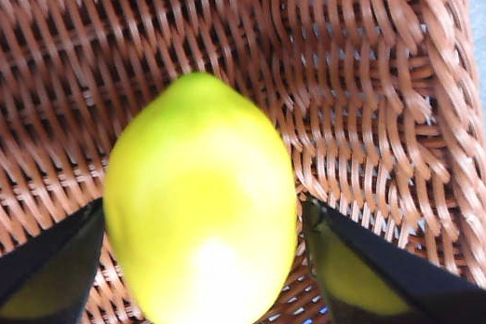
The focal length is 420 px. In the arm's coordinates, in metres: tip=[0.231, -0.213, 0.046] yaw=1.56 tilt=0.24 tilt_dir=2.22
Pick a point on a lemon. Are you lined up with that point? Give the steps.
Lemon: at (200, 209)
Where the gripper would land: (205, 210)
Gap right in the image ≈ -0.006 m
Gap up in the image ≈ 0.011 m
Image right, in the arm's axes = (cos(yaw), sin(yaw)) = (cos(1.56), sin(1.56)) = (0.011, 1.000)
Image up, in the arm's axes = (-sin(yaw), cos(yaw)) = (-1.000, 0.011)
Move = gap right · image right + gap up · image up = -0.006 · (0.011, 1.000) + 0.011 · (-1.000, 0.011) = (-0.011, -0.006) m
Goal = tip + move = (0.231, -0.213) + (-0.011, -0.006) = (0.220, -0.219) m
Length of the move = √((-0.011)² + (-0.006)²) = 0.013 m
Lined up (within 0.02 m)? 0.013 < 0.02, so yes
